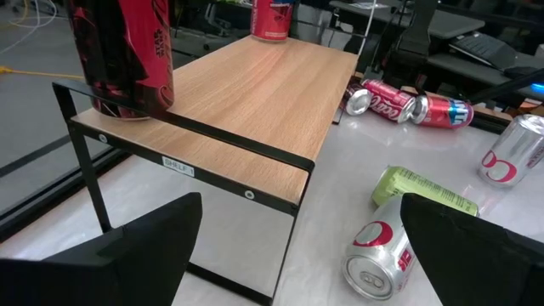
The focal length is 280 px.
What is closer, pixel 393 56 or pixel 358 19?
pixel 393 56

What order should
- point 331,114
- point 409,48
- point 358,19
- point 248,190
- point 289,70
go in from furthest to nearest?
point 358,19
point 409,48
point 289,70
point 331,114
point 248,190

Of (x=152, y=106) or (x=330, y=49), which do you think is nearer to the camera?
(x=152, y=106)

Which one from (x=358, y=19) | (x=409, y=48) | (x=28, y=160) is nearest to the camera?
(x=409, y=48)

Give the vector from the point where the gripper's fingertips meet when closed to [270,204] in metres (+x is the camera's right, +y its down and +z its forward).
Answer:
(-0.013, 0.015, 0.083)

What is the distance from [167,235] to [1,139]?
2069 mm

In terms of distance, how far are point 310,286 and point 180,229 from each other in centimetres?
24.8

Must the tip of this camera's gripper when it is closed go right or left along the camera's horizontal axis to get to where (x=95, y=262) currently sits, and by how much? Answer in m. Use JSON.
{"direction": "left", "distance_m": 0.047}

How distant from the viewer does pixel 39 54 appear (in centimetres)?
241.5

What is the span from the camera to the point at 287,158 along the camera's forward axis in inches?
6.64

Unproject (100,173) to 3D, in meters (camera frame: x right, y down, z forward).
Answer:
(-0.240, 0.025, 0.377)

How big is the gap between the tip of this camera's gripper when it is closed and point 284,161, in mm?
59

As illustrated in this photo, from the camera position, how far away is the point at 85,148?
0.24 metres

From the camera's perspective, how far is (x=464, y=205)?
1.110ft

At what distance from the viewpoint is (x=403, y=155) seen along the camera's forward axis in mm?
531

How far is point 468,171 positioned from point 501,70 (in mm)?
615

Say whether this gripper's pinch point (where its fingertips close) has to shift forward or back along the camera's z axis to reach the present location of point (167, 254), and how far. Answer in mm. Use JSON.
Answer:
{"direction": "back", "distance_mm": 30}

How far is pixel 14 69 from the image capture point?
84.39 inches

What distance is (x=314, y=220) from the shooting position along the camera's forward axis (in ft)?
1.21

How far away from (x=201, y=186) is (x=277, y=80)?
7.04 inches

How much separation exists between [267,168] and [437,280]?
139mm

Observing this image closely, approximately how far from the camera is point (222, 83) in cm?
31.5

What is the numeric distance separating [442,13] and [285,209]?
139.1 cm

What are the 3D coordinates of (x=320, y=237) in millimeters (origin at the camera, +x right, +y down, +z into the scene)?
(59, 103, 348)

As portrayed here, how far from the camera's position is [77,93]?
0.21m

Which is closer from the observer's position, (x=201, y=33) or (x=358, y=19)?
(x=358, y=19)

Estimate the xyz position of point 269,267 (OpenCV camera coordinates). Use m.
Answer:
(-0.006, 0.123, 0.304)
